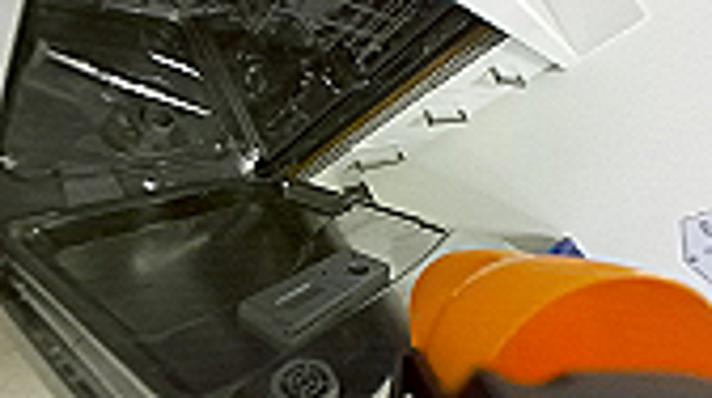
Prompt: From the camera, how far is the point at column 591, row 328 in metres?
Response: 0.158 m

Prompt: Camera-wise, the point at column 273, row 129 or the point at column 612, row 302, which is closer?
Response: the point at column 612, row 302

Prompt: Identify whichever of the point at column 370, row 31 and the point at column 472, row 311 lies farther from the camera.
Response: the point at column 370, row 31

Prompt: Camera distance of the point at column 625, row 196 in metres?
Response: 0.920 m

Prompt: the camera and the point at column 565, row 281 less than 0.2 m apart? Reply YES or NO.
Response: YES

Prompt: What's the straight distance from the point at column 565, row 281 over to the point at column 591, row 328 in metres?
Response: 0.046 m

